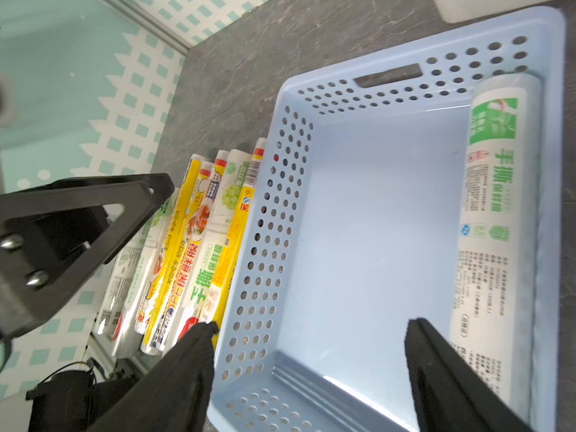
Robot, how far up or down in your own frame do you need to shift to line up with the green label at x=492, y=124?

3 cm up

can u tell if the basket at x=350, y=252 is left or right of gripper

right

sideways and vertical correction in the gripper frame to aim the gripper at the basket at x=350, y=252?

5 cm right, 11 cm down

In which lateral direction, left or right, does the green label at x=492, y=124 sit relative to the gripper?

right

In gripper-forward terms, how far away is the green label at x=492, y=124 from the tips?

15 cm

